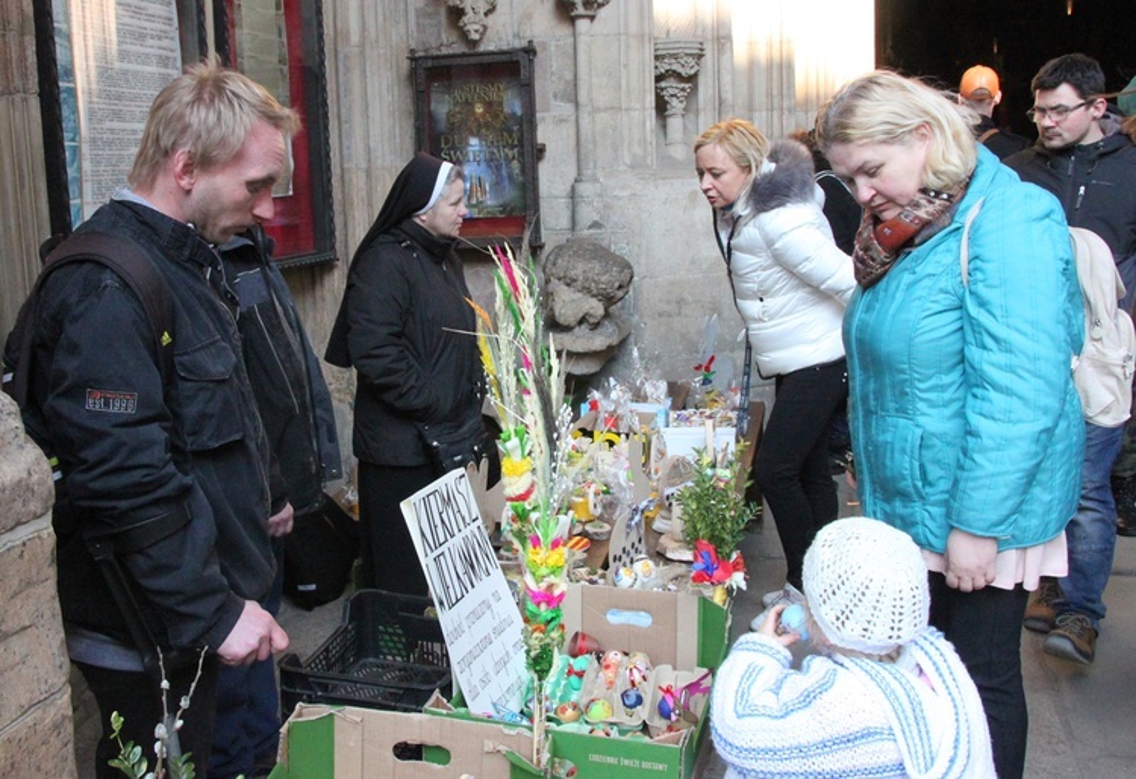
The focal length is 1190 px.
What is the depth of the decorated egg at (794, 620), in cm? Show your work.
Opposite edges: (799, 604), (799, 639)
Real size ≈ 6.4 cm
Size in pixels = 639 − 604 = 35 px
Distance from the camera = focal length × real size ÷ size in pixels = 1190 × 6.4 ÷ 35 = 217.6 cm
